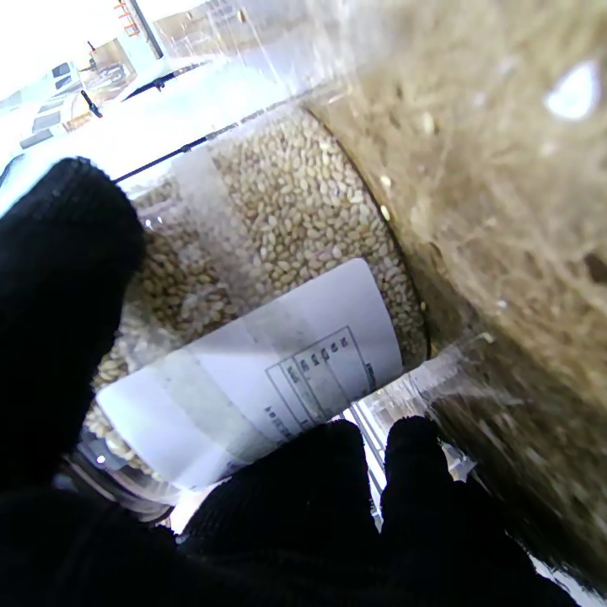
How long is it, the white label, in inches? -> 2.4 inches.
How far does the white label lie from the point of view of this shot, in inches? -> 3.8 inches.
